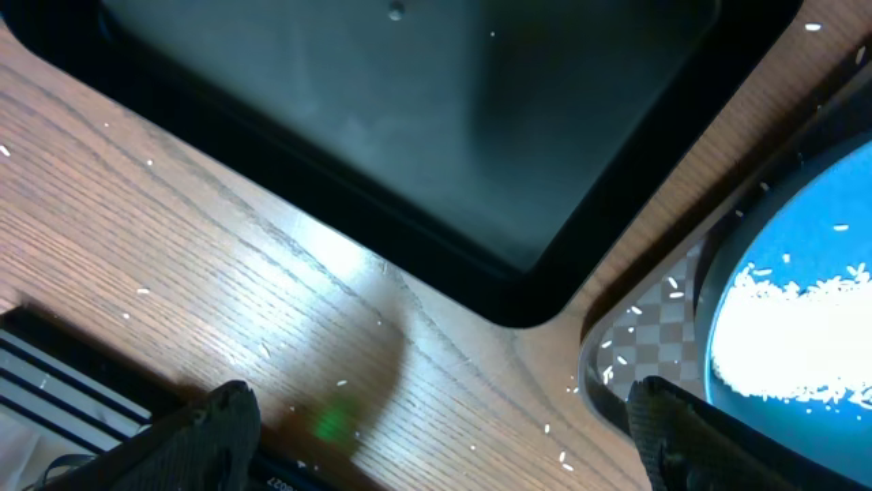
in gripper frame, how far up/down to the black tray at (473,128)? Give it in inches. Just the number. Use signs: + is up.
+1.1

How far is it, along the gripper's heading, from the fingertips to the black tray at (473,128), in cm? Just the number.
14.8

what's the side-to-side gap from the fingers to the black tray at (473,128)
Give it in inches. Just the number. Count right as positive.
+0.7

